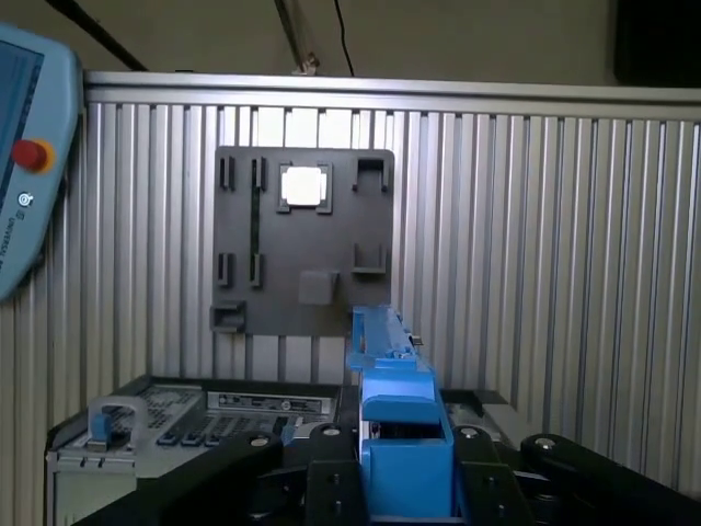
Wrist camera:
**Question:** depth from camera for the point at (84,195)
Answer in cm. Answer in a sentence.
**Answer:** Measured from the camera, the point at (84,195) is 50.3 cm away.

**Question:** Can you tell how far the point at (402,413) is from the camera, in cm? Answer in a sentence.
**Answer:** The camera is separated from the point at (402,413) by 11.6 cm.

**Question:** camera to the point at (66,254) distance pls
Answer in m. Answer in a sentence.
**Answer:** Looking through the camera, the point at (66,254) is about 0.504 m away.

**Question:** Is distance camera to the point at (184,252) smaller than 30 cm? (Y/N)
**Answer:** N

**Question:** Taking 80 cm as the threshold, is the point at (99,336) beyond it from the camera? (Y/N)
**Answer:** N

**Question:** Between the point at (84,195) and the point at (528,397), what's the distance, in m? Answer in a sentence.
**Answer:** From the point at (84,195) to the point at (528,397) it is 0.570 m.

